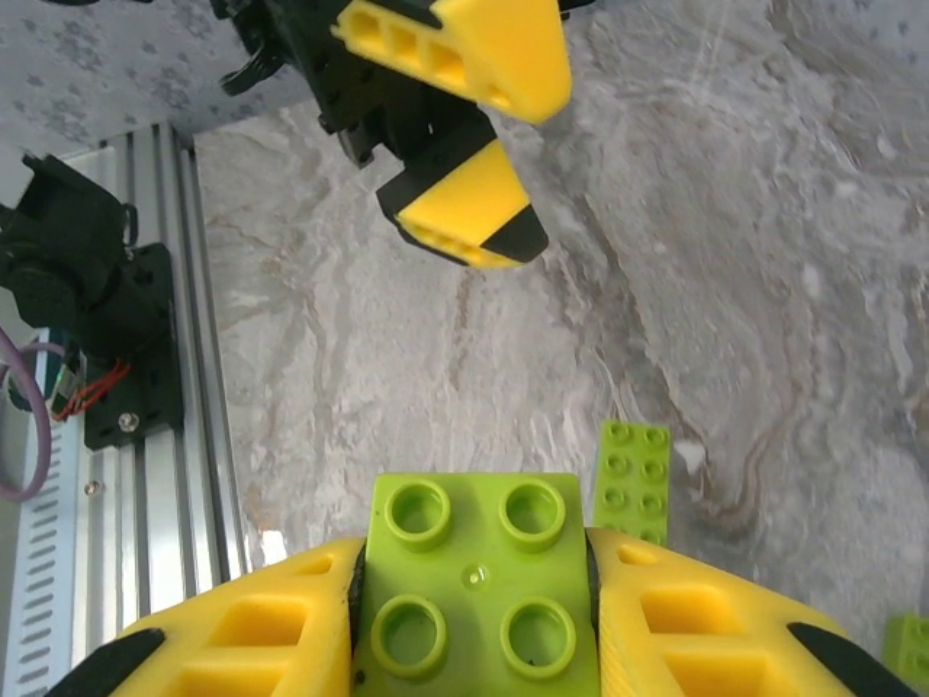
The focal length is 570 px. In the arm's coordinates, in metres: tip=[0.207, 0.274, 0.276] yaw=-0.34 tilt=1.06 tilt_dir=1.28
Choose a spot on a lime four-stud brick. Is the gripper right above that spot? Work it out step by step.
Lime four-stud brick: pixel (472, 581)
Where the gripper would land: (472, 563)
Gap right in the picture ≈ 0.000 m
Gap up in the picture ≈ -0.006 m
Picture right, in the arm's axes = (cos(yaw), sin(yaw)) = (cos(-0.34), sin(-0.34)) = (0.943, -0.333)
Picture up, in the arm's axes = (-sin(yaw), cos(yaw)) = (0.333, 0.943)
Move = gap right * picture right + gap up * picture up = 0.000 * (0.943, -0.333) + (-0.006) * (0.333, 0.943) = (-0.002, -0.006) m
New position = tip + move = (0.207, 0.274) + (-0.002, -0.006) = (0.205, 0.268) m
Length of the move = sqrt((-0.002)^2 + (-0.006)^2) = 0.006 m
Lined up (within 0.02 m)? 0.006 < 0.02, so yes
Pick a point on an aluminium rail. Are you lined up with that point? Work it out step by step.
Aluminium rail: pixel (198, 379)
Where the gripper would land: (472, 563)
Gap right in the picture ≈ -0.236 m
Gap up in the picture ≈ 0.215 m
Picture right, in the arm's axes = (cos(yaw), sin(yaw)) = (cos(-0.34), sin(-0.34)) = (0.943, -0.333)
Picture up, in the arm's axes = (-sin(yaw), cos(yaw)) = (0.333, 0.943)
Move = gap right * picture right + gap up * picture up = -0.236 * (0.943, -0.333) + 0.215 * (0.333, 0.943) = (-0.151, 0.281) m
New position = tip + move = (0.207, 0.274) + (-0.151, 0.281) = (0.056, 0.555) m
Length of the move = sqrt((-0.151)^2 + 0.281^2) = 0.319 m
Lined up (within 0.02 m)? 0.319 >= 0.02, so no
